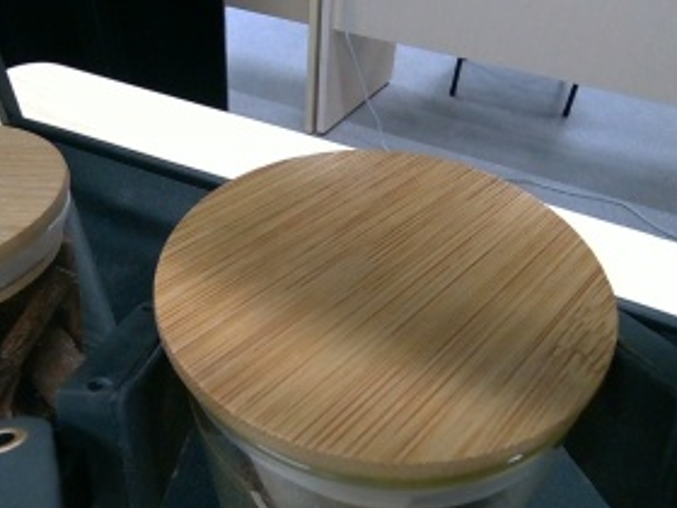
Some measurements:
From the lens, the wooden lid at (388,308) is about 0.065 metres away.
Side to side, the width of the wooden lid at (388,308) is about 0.059 metres.
